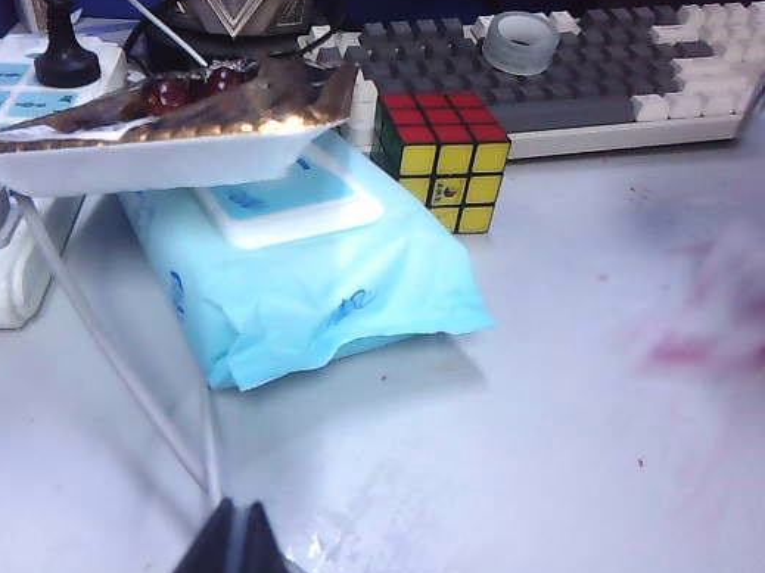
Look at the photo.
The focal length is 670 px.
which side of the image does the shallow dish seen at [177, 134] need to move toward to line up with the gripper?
Right.
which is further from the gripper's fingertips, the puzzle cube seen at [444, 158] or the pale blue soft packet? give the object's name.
The puzzle cube.
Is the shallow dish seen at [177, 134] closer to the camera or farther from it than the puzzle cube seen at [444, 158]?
Closer.
